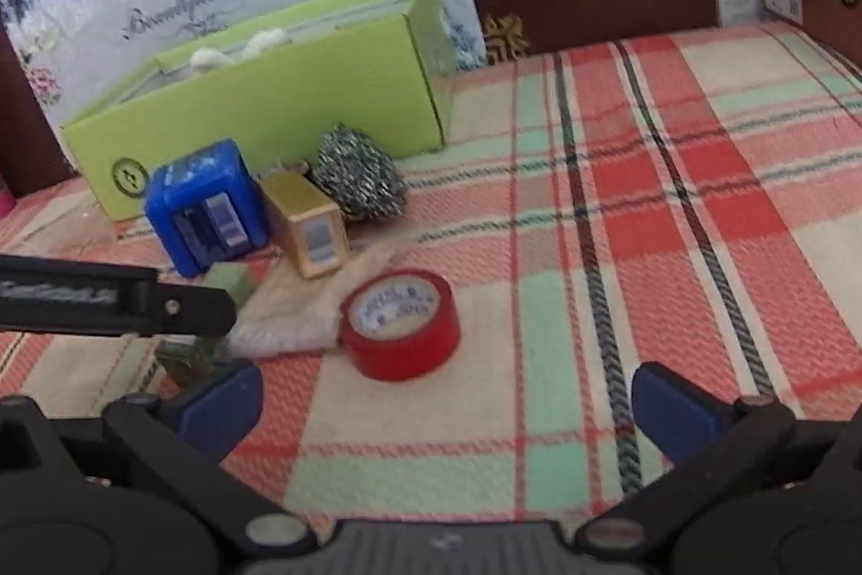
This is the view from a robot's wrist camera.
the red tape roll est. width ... 5 centimeters
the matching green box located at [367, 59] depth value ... 33 centimeters
